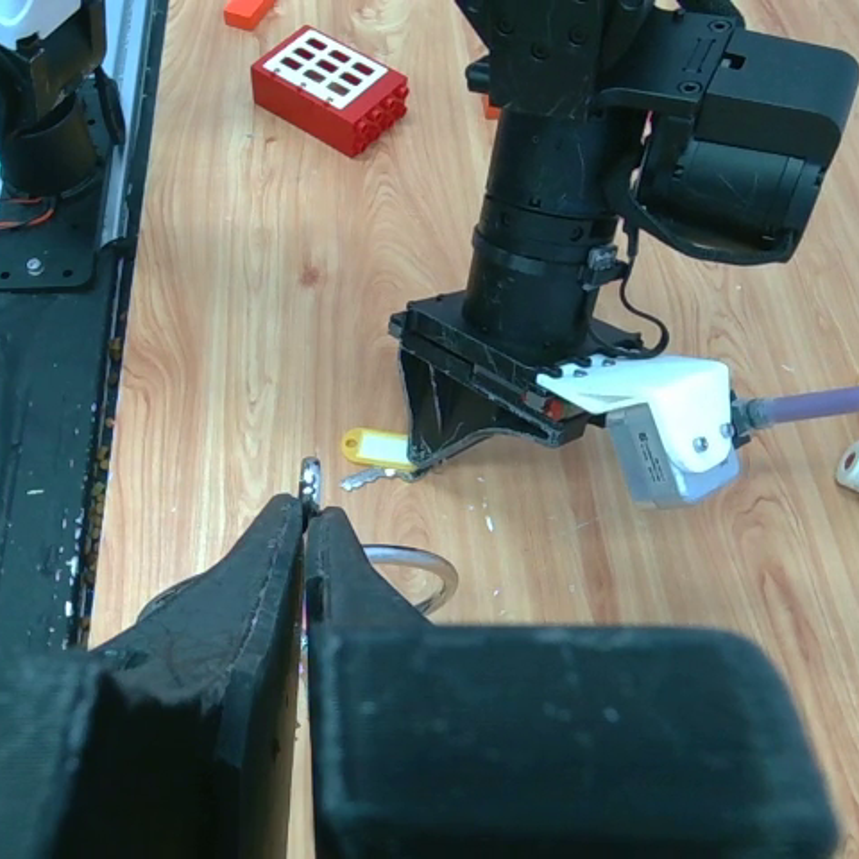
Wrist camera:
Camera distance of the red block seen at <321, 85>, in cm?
54.3 cm
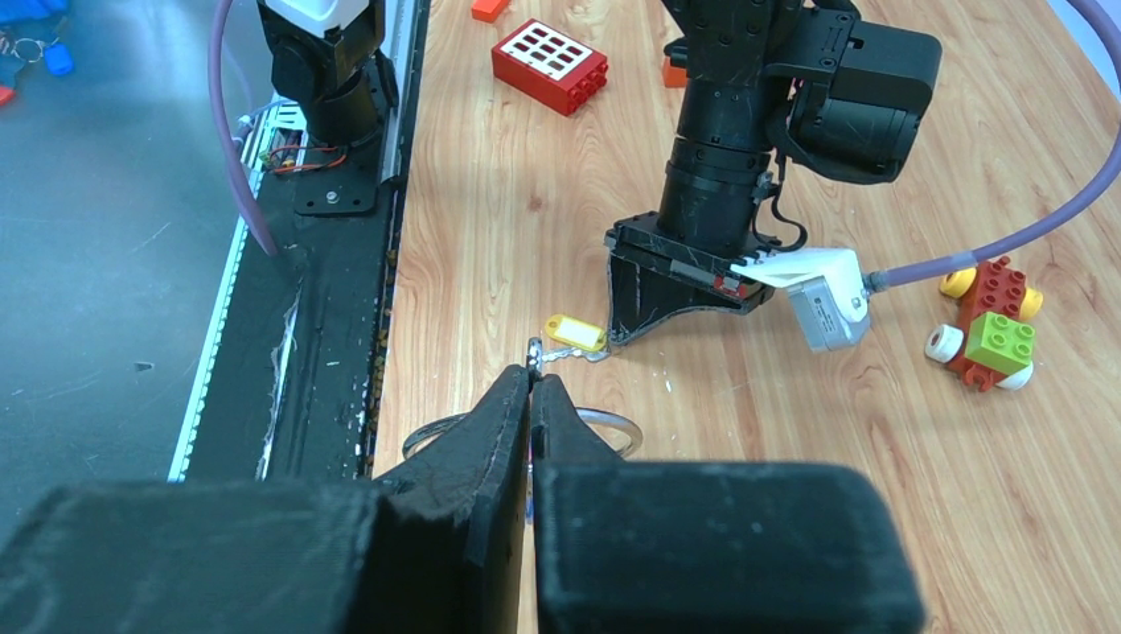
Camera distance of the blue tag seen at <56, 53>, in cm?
58.5 cm
